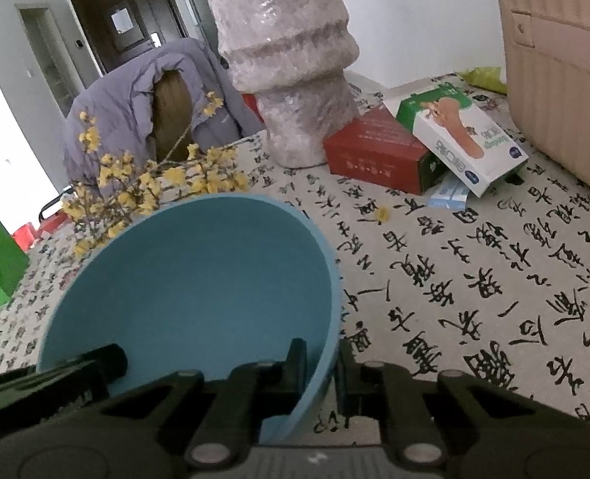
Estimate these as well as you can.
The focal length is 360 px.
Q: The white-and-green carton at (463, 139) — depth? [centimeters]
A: 26 cm
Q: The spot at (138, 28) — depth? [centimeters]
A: 369 cm
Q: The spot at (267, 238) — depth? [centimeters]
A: 18 cm
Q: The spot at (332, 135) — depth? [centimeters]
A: 35 cm
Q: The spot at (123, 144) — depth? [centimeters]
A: 97 cm
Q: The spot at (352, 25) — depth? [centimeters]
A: 108 cm
